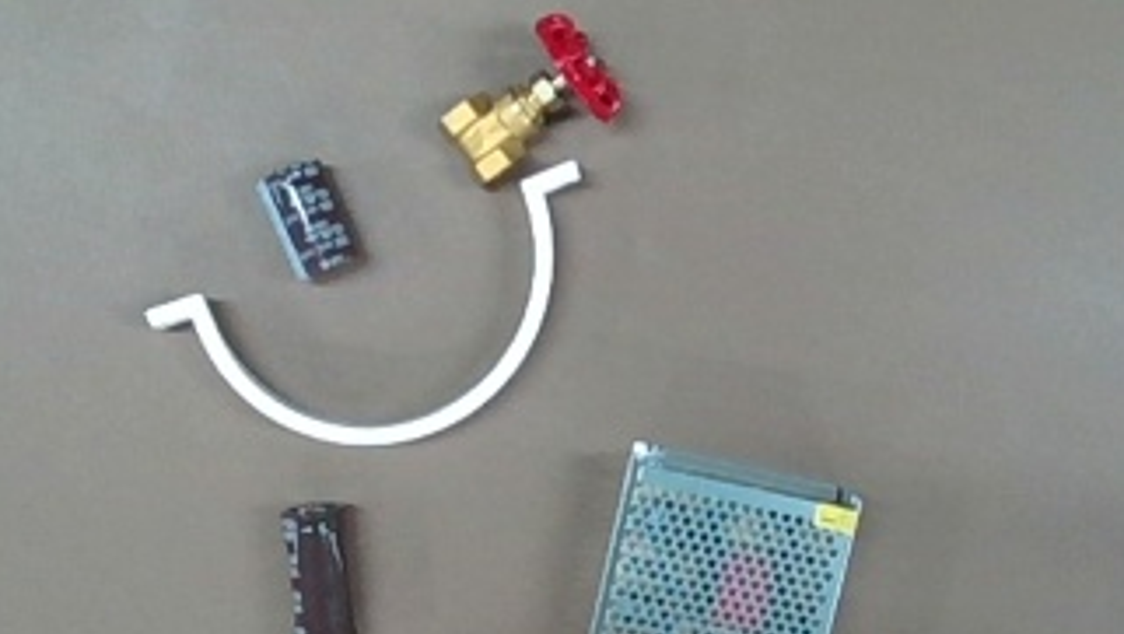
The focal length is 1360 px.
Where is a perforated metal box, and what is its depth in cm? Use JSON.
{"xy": [730, 555], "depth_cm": 59.2}
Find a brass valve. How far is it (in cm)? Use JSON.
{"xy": [495, 127], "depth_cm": 58.3}
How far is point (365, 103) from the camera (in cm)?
60.4
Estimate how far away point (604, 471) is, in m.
0.62
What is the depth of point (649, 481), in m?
0.59
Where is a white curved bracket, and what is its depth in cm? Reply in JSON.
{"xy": [183, 313], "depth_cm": 58.8}
